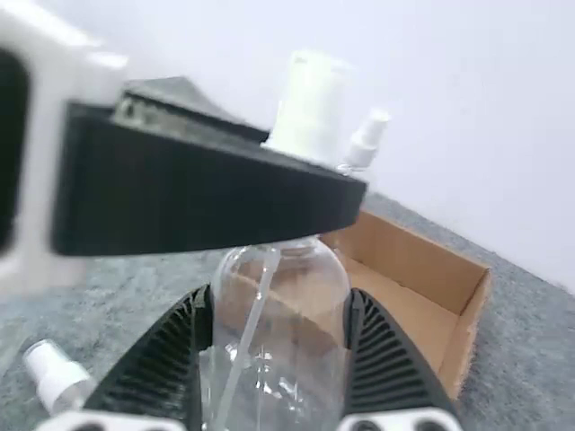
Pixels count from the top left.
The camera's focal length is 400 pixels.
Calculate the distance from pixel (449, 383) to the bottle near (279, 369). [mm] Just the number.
151
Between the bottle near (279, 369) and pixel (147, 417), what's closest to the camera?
pixel (147, 417)
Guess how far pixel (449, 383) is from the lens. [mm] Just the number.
233
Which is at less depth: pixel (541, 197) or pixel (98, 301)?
pixel (98, 301)
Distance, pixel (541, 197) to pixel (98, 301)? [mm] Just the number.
420
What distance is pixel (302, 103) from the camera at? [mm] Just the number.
93
